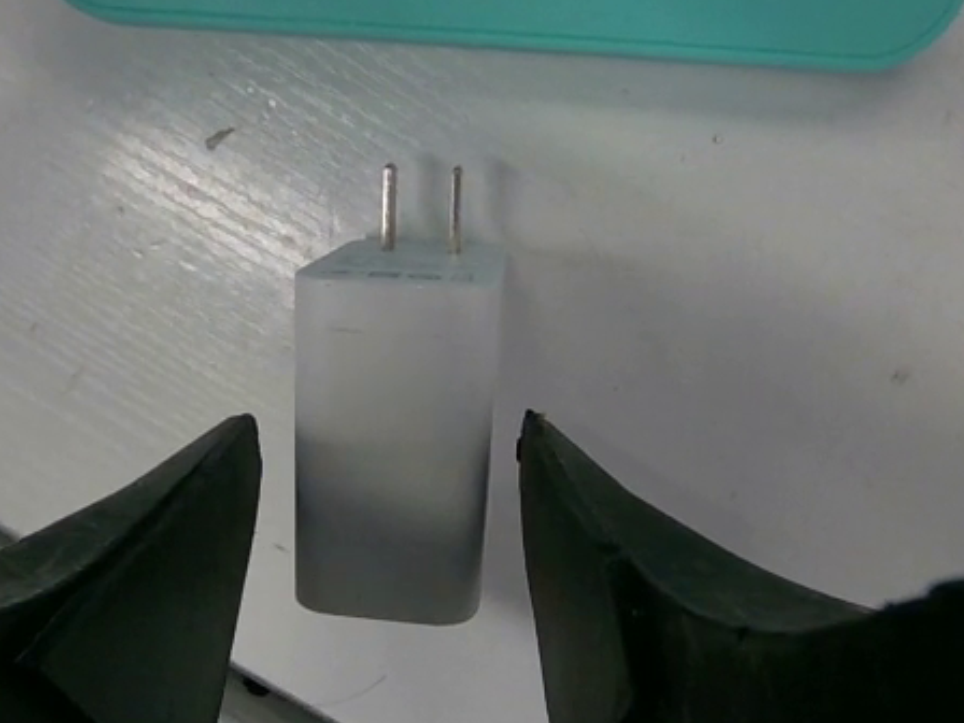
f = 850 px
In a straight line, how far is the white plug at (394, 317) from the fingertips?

0.033 meters

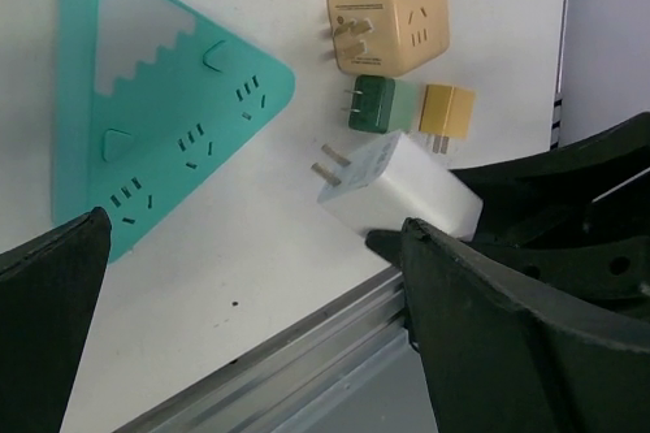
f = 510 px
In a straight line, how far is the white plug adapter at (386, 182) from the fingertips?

0.089 meters

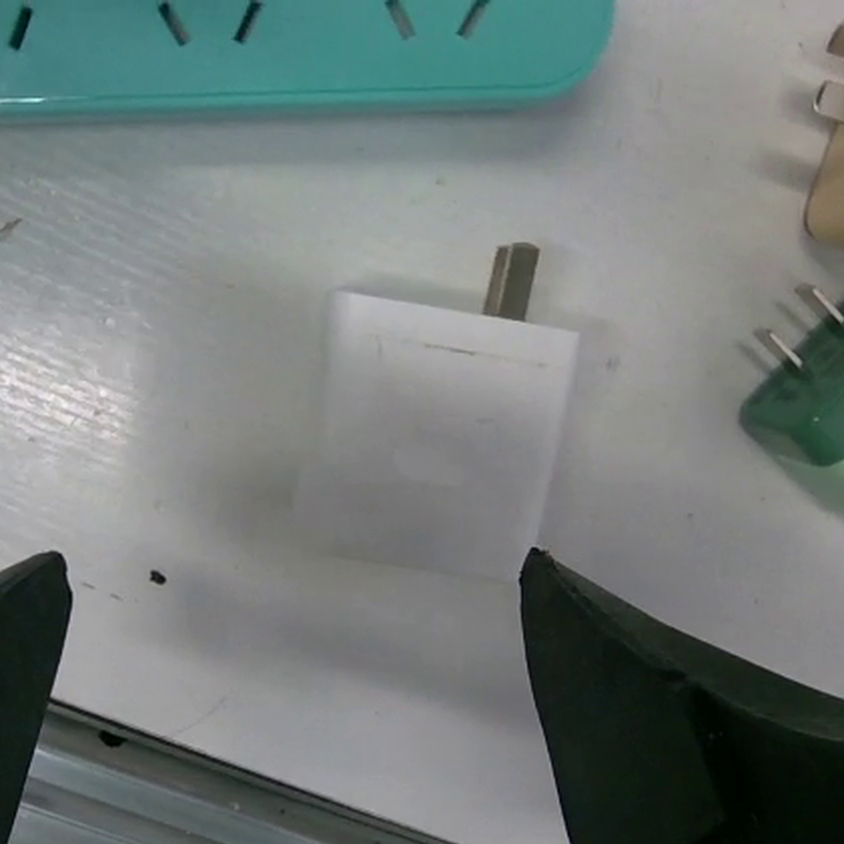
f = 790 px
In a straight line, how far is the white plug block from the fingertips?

0.040 meters

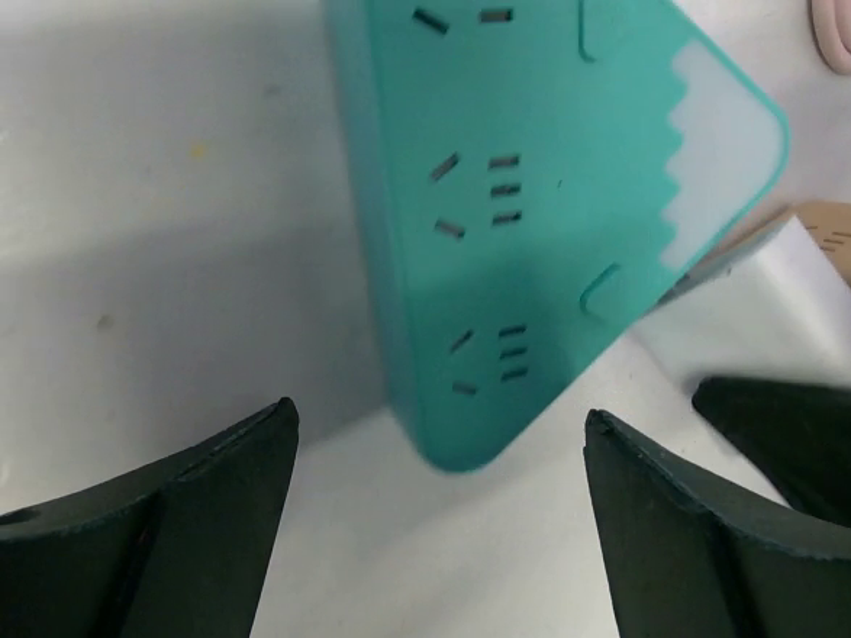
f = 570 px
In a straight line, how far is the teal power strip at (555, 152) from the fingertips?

0.072 meters

